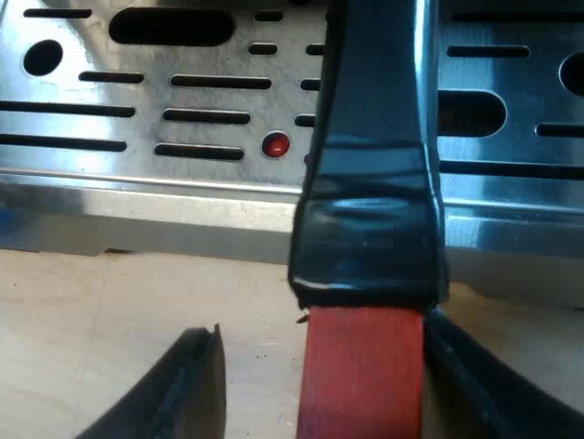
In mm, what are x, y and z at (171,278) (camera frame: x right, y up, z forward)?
(-57, -28, 270)

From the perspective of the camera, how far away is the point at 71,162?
23.3 centimetres

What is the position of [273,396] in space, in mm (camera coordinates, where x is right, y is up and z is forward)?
(-8, -76, 243)

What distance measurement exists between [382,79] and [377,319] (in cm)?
4.3

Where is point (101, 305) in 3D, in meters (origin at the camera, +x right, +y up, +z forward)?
(-0.091, -0.041, 0.272)

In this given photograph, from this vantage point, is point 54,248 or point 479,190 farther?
point 54,248

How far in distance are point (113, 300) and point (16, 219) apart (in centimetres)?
5.7

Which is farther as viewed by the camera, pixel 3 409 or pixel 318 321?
pixel 3 409

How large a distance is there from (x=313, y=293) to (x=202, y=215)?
13.2cm

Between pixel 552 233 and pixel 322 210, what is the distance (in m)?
0.12

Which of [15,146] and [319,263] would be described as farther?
[15,146]

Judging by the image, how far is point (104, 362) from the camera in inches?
10.34

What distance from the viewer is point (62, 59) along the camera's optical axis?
251 mm

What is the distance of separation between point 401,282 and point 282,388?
16.7 cm

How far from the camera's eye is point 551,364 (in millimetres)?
227

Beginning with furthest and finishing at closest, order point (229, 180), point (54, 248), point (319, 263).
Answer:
point (54, 248) → point (229, 180) → point (319, 263)

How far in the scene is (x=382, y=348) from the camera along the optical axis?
0.10 meters

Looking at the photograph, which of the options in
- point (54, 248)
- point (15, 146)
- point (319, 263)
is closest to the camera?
point (319, 263)

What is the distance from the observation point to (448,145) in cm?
20.5

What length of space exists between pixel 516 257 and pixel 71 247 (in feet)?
0.61

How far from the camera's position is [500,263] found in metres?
0.20

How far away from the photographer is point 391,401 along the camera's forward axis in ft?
0.32

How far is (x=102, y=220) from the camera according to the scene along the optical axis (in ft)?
0.76
